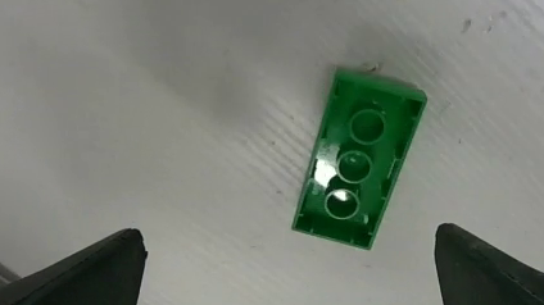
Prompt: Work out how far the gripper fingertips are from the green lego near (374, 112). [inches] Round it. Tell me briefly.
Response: Distance is 2 inches.

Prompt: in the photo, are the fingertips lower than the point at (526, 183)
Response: Yes.

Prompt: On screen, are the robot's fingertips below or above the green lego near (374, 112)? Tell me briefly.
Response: In the image, the robot's fingertips are below the green lego near (374, 112).

